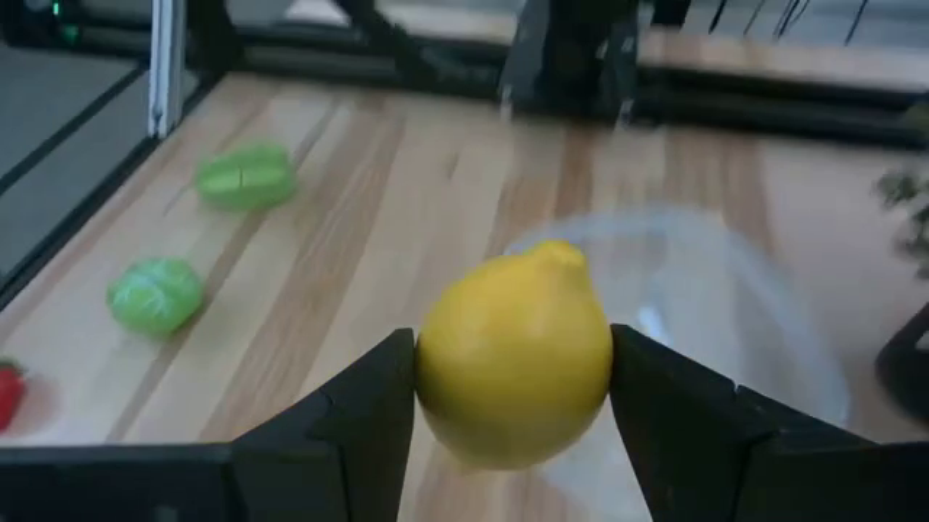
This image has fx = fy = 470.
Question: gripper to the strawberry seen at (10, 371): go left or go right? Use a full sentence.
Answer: To grasp the strawberry seen at (10, 371), the jaws have to slide left.

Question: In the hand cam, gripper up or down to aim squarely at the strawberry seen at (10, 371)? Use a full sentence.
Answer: To aim directly at the strawberry seen at (10, 371), the end effector must shift, in its own camera frame, down.

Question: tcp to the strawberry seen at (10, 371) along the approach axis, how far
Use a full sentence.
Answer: The approach-axis offset between the TCP and the strawberry seen at (10, 371) is 14.2cm.

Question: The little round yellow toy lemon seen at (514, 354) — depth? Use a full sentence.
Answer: The camera sees the little round yellow toy lemon seen at (514, 354) at a depth of 9.0cm.

